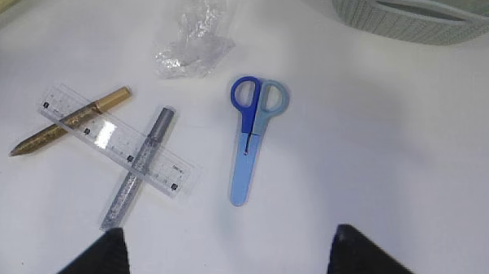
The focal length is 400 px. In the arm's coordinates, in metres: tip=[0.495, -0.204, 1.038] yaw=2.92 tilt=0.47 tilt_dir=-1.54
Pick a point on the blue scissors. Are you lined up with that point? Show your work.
Blue scissors: pixel (257, 114)
Spot straight below the gripper: (256, 187)
Error right in the image ≈ 0.001 m
Error up in the image ≈ 0.069 m
Image right, in the arm's axes = (cos(yaw), sin(yaw)) = (cos(2.92), sin(2.92)) = (-0.976, 0.220)
Image up, in the arm's axes = (-sin(yaw), cos(yaw)) = (-0.220, -0.976)
Move = error right × image right + error up × image up = 0.001 × (-0.976, 0.220) + 0.069 × (-0.220, -0.976) = (-0.016, -0.067) m
Goal = tip + move = (0.495, -0.204) + (-0.016, -0.067) = (0.479, -0.271) m
Length of the move = √((-0.016)² + (-0.067)²) = 0.069 m
Lined up (within 0.02 m)? 0.069 ≥ 0.02, so no
